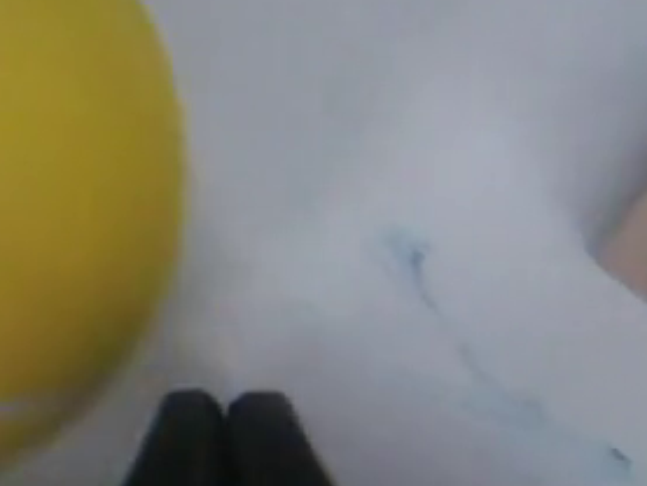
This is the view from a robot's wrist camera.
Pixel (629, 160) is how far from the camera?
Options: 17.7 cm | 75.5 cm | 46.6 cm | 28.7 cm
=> 17.7 cm
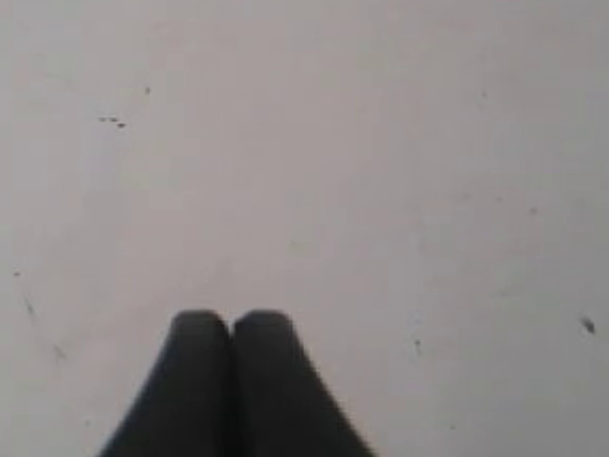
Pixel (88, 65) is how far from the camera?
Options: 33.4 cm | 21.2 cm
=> 33.4 cm
